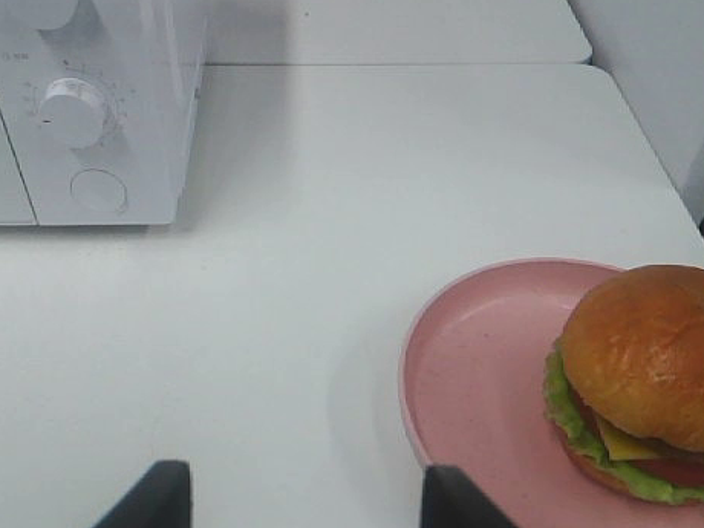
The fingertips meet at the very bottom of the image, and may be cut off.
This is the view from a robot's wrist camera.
the pink plate seen at (479, 380) left/right from fingers = right: 10.1 cm
remaining stroke from fingertips to the pink plate seen at (479, 380) = 28.7 cm
